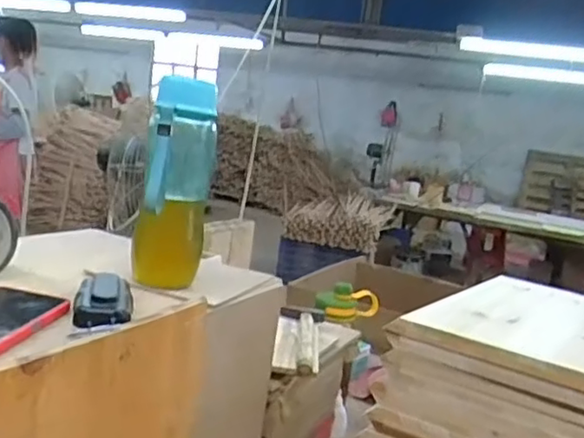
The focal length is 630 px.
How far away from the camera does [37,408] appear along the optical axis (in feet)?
1.52

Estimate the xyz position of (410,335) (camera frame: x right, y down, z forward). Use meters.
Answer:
(0.132, 0.129, 0.699)

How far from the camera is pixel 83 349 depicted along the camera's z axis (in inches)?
19.48

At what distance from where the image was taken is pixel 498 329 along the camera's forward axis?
2.507 feet

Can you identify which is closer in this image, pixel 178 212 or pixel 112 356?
pixel 112 356

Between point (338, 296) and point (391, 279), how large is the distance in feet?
3.10

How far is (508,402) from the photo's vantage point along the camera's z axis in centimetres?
65.6

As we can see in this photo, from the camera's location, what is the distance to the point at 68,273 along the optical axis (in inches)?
27.52

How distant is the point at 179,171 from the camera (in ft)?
2.25

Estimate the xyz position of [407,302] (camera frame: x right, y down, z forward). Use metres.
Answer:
(0.390, 0.281, 2.122)

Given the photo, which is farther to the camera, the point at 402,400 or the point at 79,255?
the point at 79,255

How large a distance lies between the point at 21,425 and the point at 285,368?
17.60 inches

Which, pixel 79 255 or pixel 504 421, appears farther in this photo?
pixel 79 255

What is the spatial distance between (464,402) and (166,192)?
39.3 centimetres

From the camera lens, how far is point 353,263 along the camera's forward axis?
2180mm

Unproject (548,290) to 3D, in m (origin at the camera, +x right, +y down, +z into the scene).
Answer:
(0.405, 0.114, 0.992)

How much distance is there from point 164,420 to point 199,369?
0.220 feet

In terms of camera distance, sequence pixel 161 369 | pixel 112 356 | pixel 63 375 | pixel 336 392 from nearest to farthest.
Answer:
1. pixel 63 375
2. pixel 112 356
3. pixel 161 369
4. pixel 336 392

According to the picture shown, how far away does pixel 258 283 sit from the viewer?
2.523 ft

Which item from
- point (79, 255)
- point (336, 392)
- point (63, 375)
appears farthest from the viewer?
point (336, 392)

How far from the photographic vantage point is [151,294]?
2.208ft

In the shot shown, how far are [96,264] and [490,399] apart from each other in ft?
1.56

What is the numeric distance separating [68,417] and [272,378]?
39.5cm
